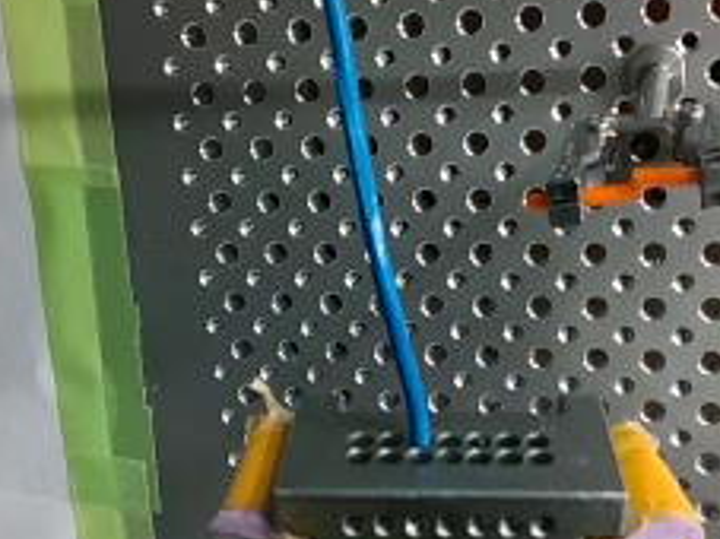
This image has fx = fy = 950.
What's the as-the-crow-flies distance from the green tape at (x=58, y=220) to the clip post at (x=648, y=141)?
Roughly 27 centimetres

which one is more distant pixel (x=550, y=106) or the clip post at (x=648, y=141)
Pixel (x=550, y=106)

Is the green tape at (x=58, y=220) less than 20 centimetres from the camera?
No

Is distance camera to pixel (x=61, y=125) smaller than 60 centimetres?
Yes

